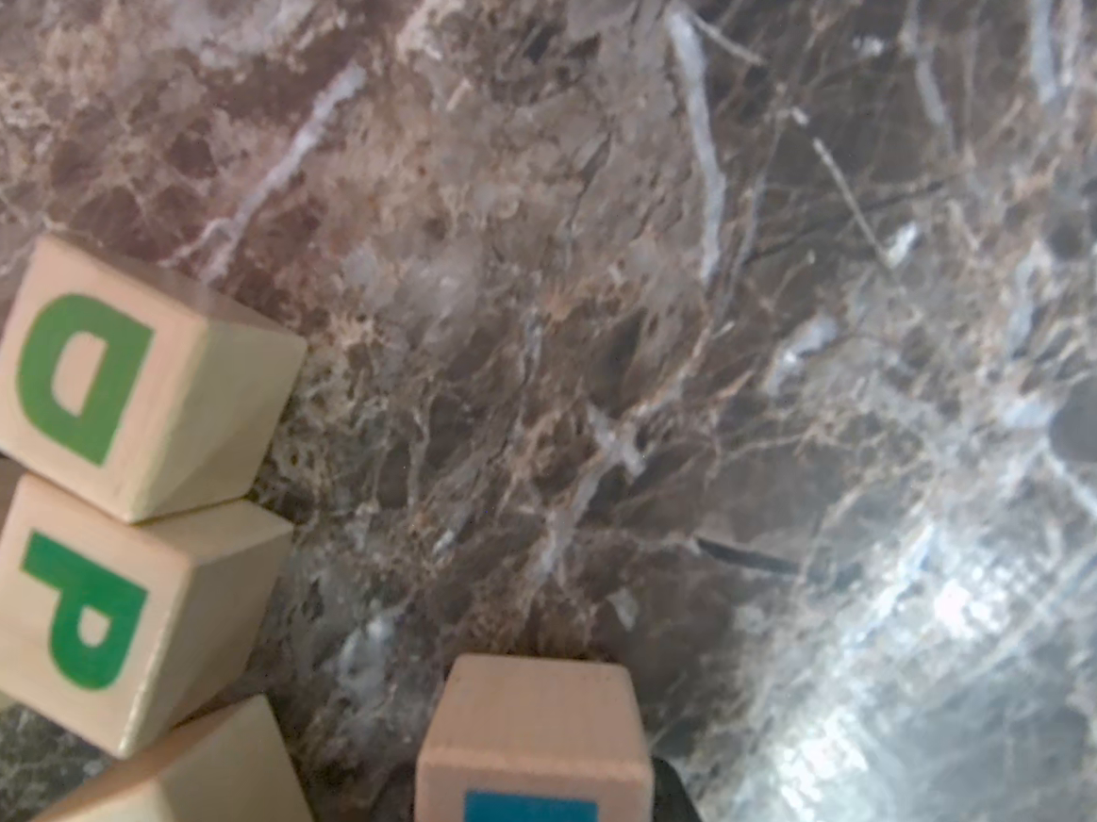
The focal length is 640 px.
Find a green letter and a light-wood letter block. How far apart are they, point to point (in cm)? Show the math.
Green letter: at (73, 317), depth ≈ 8.9 cm
Light-wood letter block: at (531, 768), depth ≈ 7.6 cm
Difference across the image ≈ 8.3 cm
Depth difference = 8.9 - 7.6 = 1.3 cm
Total distance = √(difference across the image² + depth difference²) = √(8.3² + 1.3²) = 8.4 cm
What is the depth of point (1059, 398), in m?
0.099
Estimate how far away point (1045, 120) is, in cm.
9.8
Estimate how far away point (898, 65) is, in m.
0.101
